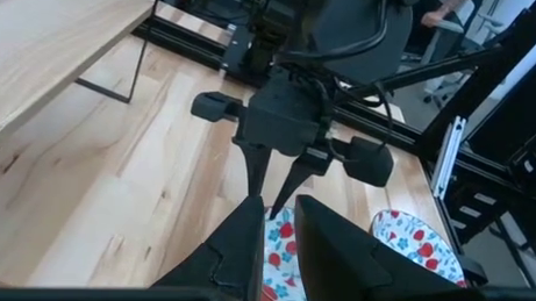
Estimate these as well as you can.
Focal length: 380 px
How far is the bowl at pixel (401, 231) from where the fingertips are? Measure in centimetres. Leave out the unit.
42
